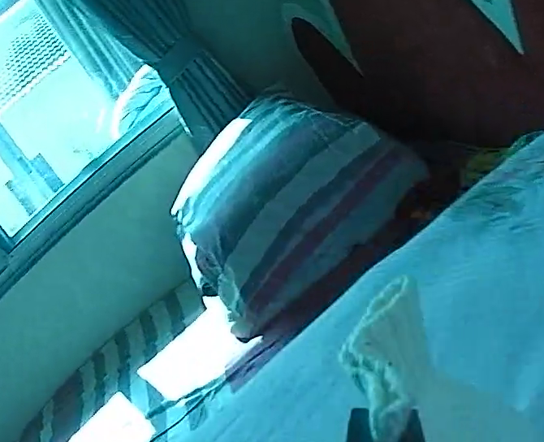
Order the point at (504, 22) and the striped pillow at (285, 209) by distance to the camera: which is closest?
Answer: point at (504, 22)
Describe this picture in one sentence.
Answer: A tilted, blue-tinted view of a sunlit bedroom shows a striped pillow near a curtained window, with pale bedding beside it.
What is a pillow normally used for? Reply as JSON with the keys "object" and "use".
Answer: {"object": "pillow", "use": "supporting the head while resting or sleeping"}
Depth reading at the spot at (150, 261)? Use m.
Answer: 1.94
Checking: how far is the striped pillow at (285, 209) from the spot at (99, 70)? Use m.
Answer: 1.10
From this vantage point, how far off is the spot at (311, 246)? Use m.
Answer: 1.21
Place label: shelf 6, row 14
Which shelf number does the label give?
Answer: The label gives shelf 6.
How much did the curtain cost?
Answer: Can't tell from the photo.
